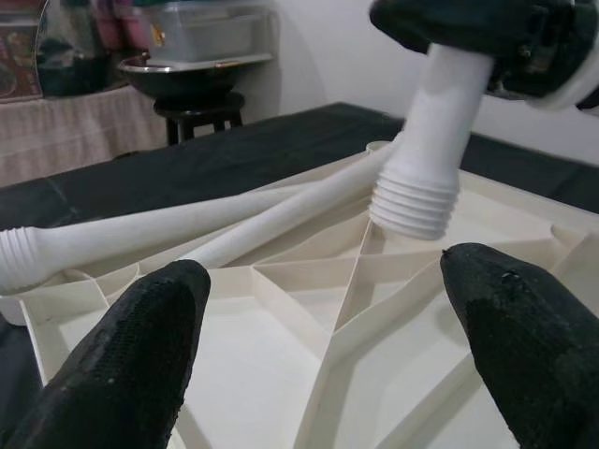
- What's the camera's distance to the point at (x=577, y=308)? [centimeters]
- 6.7 cm
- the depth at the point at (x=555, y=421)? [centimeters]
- 6.2 cm
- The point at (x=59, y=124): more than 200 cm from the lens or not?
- no
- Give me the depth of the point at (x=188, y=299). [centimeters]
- 8.5 cm
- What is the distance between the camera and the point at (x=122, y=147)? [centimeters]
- 124.6 cm
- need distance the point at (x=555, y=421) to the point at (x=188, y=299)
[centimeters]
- 7.2 cm
